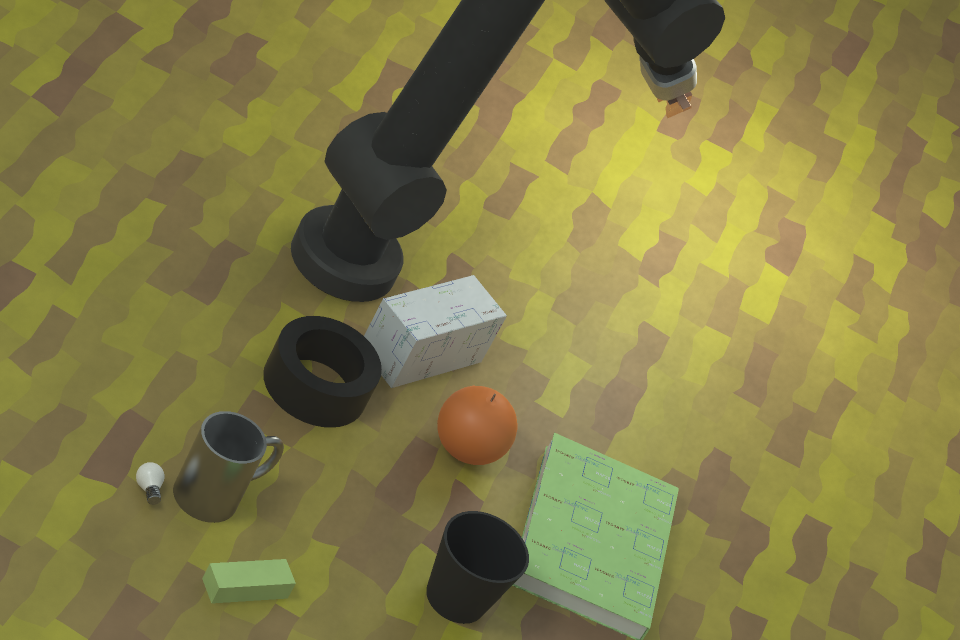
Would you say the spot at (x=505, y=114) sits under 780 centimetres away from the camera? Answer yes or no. yes
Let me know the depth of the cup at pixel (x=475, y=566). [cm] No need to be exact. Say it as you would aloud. two hundred seventy-three centimetres
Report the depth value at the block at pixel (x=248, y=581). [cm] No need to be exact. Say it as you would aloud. two hundred fifty-nine centimetres
